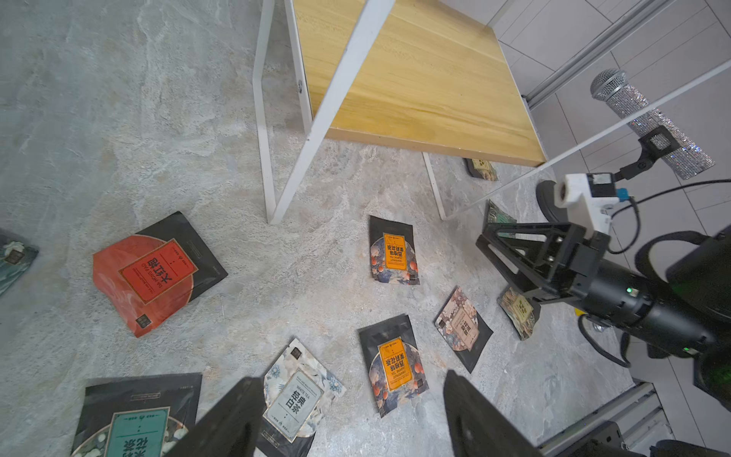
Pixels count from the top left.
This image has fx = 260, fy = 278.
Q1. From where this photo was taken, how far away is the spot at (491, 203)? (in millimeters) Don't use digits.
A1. four hundred ninety-five millimetres

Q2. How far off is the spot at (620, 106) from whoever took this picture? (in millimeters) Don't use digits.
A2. four hundred seventy-one millimetres

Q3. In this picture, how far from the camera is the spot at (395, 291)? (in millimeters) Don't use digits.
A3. three hundred forty-eight millimetres

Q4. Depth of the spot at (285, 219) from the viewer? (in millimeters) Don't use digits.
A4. three hundred eleven millimetres

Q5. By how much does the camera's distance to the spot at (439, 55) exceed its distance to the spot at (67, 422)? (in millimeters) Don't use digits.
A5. sixty-eight millimetres

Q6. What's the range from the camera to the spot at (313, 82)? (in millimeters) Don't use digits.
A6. one hundred seventy-six millimetres

